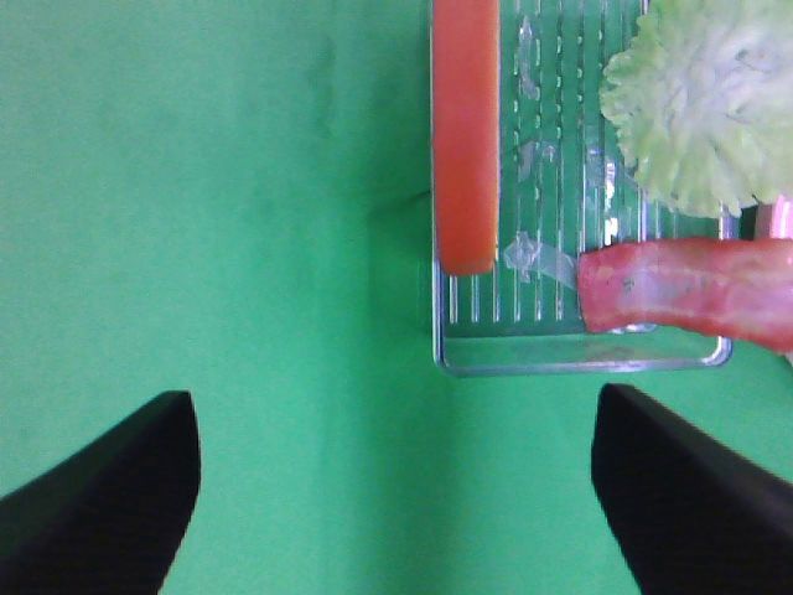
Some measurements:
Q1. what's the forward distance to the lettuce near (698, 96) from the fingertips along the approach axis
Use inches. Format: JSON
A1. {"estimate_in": 6.7}

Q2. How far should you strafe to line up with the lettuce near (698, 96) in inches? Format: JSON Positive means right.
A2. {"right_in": 5.2}

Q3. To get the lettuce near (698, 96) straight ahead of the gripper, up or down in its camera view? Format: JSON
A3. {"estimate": "up"}

